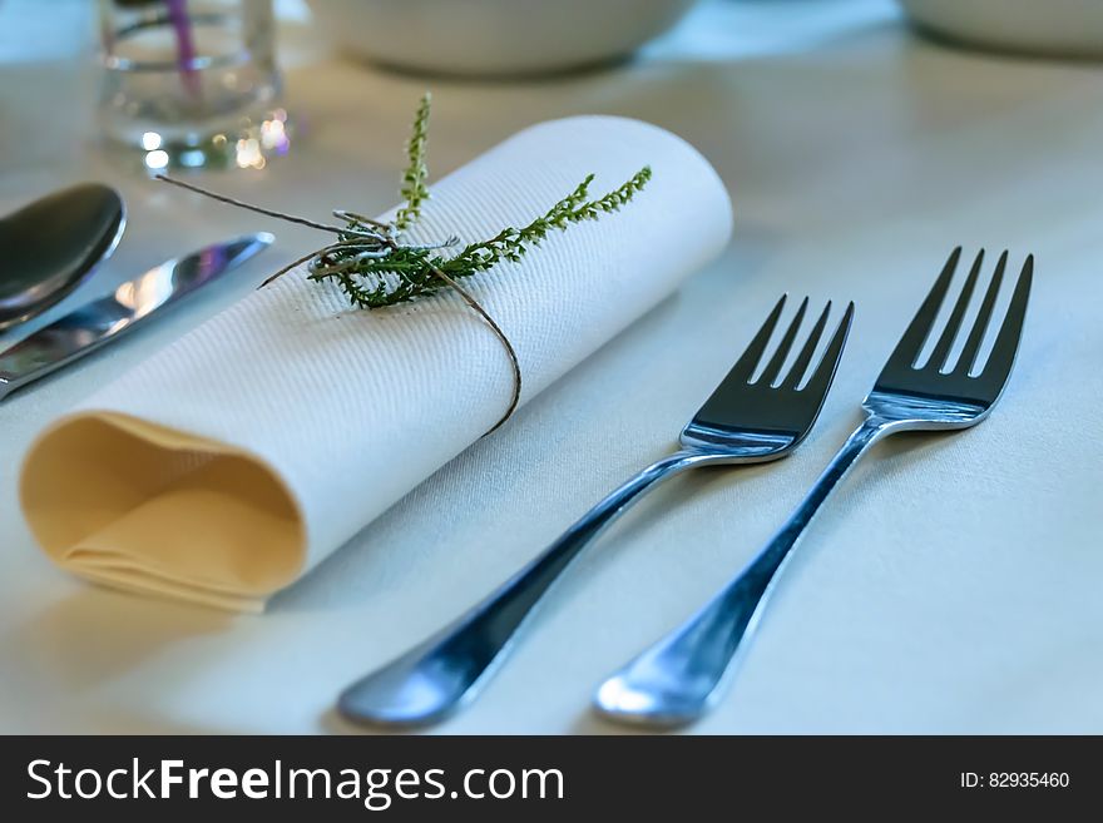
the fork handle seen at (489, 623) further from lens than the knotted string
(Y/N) N
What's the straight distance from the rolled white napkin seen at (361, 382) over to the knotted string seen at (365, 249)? I'd say 4.7 centimeters.
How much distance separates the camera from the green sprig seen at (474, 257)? That's 50.2 centimeters.
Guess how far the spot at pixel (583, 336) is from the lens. The camera is 52.7 centimeters from the spot at pixel (583, 336).
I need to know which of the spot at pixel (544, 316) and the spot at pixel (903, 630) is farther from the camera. It's the spot at pixel (544, 316).
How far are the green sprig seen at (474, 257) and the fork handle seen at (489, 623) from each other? ~11.2 centimeters
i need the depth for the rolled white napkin Somewhere near 46.6 centimeters.
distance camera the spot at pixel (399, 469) Its depth is about 46.5 centimeters.
